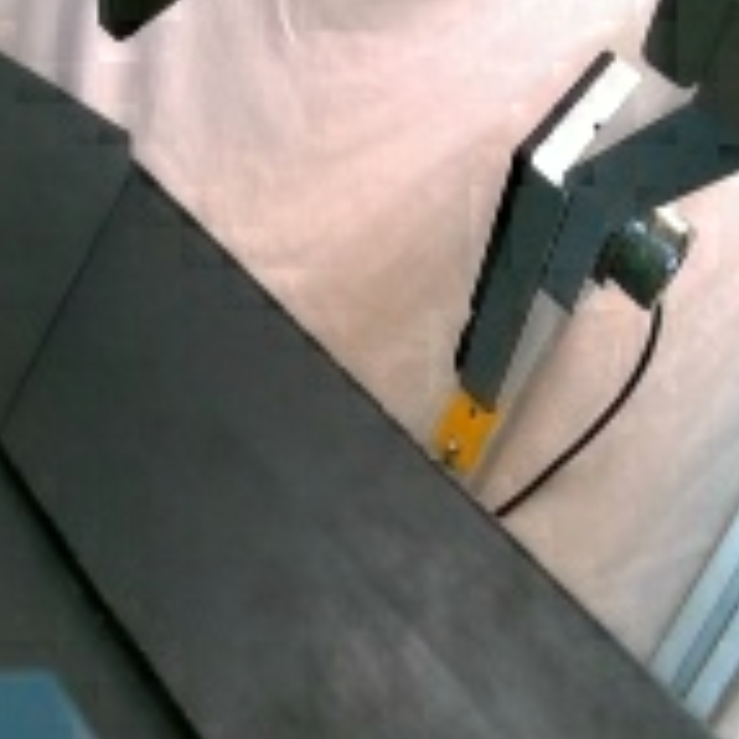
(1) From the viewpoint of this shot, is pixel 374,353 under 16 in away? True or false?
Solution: false
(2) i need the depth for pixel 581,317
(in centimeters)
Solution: 61.2 cm, roughly.
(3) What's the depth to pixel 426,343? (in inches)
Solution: Pixel 426,343 sits about 25.3 in away.
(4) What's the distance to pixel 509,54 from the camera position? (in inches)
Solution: Pixel 509,54 sits about 26.0 in away.
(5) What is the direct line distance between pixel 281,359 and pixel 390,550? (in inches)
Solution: The distance is about 5.1 in.
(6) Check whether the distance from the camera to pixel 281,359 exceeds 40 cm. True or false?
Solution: true
